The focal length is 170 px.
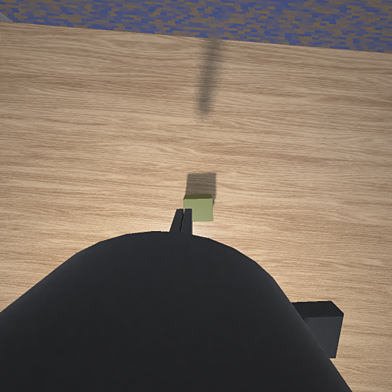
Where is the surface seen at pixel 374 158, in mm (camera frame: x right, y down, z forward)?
(290, -60, 274)

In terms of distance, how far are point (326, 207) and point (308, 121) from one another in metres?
0.14

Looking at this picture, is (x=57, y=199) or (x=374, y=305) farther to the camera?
(x=374, y=305)

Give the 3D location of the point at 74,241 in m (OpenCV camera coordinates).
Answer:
(-0.223, 0.083, 0.311)

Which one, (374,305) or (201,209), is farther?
(374,305)

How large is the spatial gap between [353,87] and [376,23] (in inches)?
38.54

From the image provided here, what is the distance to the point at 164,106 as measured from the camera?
0.26m

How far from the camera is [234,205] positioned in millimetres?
292

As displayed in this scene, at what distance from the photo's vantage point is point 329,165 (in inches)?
10.91

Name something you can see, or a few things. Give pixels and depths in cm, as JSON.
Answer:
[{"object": "block", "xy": [200, 207], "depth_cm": 25.5}]

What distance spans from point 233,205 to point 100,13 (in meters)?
1.09

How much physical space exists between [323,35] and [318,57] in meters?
0.85

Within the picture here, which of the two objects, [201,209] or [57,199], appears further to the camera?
[57,199]

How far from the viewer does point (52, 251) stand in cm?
31.5

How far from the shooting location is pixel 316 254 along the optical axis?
308 mm

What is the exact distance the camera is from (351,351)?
13.73 inches

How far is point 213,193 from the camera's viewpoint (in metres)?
0.29

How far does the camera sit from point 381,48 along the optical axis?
30.62 inches
